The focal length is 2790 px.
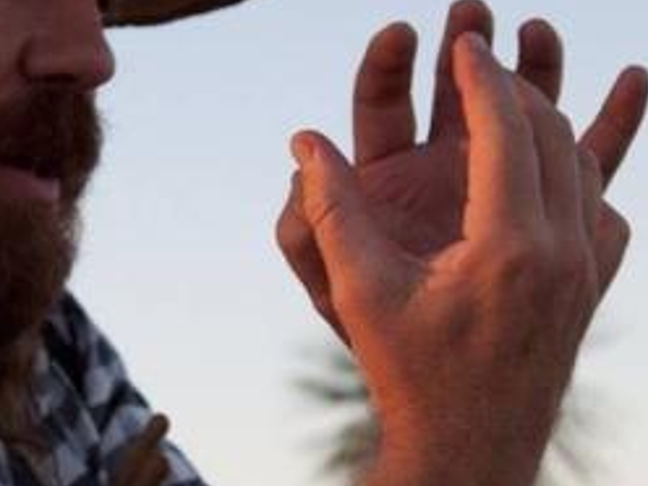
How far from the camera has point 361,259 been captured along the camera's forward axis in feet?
6.61

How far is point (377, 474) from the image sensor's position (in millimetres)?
2015

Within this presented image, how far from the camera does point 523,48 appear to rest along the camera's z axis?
2.42 meters

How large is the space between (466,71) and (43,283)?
0.87 metres

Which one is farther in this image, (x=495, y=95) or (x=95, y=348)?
(x=95, y=348)

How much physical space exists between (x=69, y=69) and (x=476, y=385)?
0.87 m

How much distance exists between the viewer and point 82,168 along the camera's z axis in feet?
9.25

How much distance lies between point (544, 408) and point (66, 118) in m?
0.87

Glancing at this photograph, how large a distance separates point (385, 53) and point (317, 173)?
290 mm

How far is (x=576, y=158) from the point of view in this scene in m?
2.06

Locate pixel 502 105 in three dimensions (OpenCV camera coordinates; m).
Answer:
(0.13, -0.10, 2.01)

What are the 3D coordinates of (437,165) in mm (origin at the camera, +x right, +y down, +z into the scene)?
(96, -65, 2377)

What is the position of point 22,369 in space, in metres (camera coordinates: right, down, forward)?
(-0.32, 0.13, 2.95)

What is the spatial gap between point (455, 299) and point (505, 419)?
0.09m

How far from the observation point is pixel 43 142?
8.97 ft

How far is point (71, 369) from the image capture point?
3.17 meters

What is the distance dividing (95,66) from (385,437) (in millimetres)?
838

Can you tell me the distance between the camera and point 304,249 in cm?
228

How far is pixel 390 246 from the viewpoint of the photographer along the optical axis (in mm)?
2031
